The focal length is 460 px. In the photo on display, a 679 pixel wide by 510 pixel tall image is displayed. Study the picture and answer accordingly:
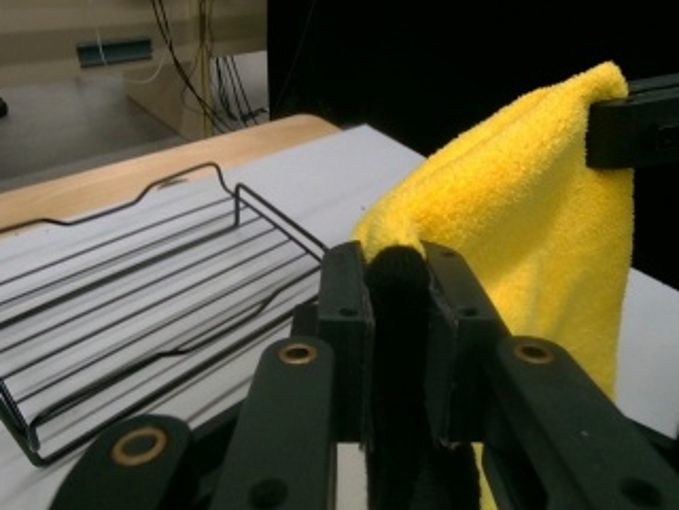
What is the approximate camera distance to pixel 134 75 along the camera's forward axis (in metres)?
1.425

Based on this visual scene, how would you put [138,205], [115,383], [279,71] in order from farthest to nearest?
1. [279,71]
2. [138,205]
3. [115,383]

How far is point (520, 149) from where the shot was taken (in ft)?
0.442

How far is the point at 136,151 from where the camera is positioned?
162.1 cm

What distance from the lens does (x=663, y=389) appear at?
0.319 meters

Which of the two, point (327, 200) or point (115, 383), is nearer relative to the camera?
point (115, 383)

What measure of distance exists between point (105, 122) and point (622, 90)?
193.0 centimetres

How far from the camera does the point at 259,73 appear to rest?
1861 mm

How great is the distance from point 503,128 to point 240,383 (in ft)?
0.701

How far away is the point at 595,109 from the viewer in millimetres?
155

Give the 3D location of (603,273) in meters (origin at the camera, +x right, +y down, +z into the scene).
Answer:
(0.100, 0.007, 0.174)

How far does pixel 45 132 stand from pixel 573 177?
190.6cm

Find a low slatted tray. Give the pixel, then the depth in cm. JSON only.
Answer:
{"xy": [107, 309], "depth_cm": 31.2}

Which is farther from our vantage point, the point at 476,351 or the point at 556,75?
the point at 556,75

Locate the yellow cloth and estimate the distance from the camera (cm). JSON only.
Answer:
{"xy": [531, 213], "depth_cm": 14.3}

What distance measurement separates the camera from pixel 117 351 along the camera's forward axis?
0.945ft

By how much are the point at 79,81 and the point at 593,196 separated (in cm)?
232.0

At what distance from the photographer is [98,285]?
0.328 meters

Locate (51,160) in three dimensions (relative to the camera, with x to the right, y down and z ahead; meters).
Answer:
(-0.948, -0.311, 1.514)
